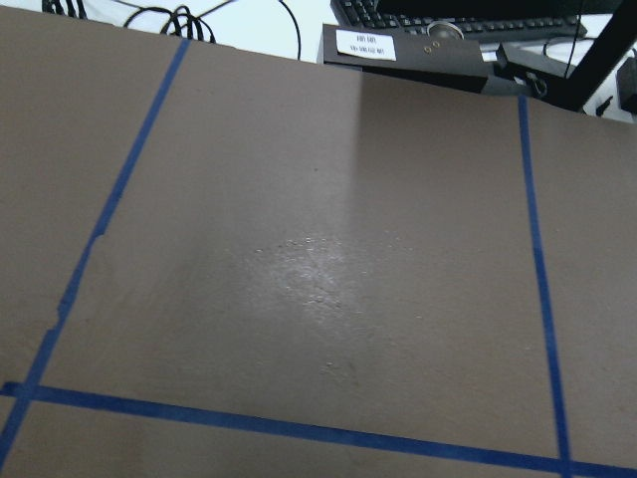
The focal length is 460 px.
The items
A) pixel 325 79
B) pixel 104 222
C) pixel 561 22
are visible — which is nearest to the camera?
pixel 104 222

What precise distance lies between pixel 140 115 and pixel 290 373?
0.979ft

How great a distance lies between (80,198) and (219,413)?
22.5 cm

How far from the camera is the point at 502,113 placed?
54.0 cm

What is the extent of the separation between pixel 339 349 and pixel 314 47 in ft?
1.666

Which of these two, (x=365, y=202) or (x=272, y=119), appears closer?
(x=365, y=202)

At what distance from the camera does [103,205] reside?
0.405 metres

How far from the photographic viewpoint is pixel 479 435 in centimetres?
35.1

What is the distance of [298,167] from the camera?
1.500 ft

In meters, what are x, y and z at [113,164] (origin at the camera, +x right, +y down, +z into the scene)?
(-0.192, -0.068, 0.429)

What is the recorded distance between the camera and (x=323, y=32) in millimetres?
625

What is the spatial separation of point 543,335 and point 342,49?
1.402 ft

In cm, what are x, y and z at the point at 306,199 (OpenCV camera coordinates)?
(-1.3, -3.6, 44.0)

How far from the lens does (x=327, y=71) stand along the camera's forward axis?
1.758 feet

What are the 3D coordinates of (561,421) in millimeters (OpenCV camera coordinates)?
(192, 147, 365)

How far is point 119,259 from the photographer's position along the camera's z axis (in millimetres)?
382

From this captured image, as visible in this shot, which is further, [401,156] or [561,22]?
[561,22]

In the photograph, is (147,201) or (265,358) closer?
(265,358)

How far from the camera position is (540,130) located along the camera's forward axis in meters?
0.533

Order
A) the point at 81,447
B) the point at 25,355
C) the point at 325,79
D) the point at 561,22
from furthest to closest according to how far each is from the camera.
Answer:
the point at 561,22 → the point at 325,79 → the point at 25,355 → the point at 81,447

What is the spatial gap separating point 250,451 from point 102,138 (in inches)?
12.45

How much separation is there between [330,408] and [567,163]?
0.379 meters

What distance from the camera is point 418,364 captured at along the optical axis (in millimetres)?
372
